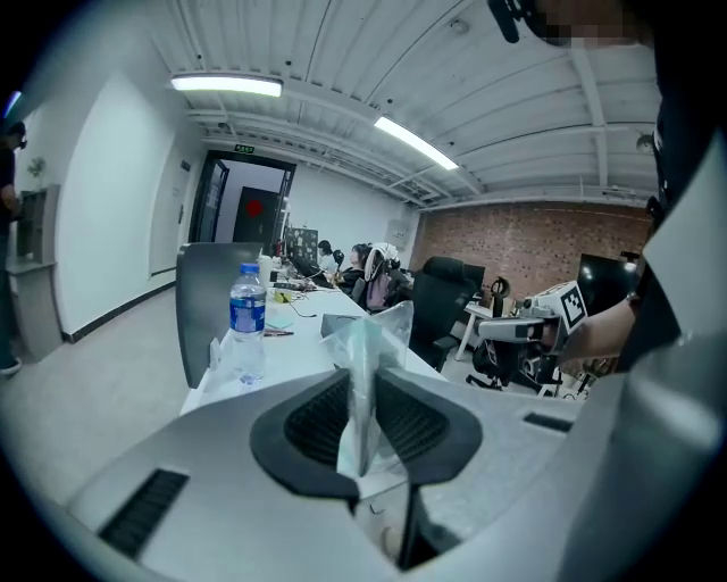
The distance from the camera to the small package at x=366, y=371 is 0.3 ft.
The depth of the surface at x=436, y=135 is 5.8 ft.
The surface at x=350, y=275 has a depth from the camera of 5.6 ft.
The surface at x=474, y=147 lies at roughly 5.6 ft from the camera.
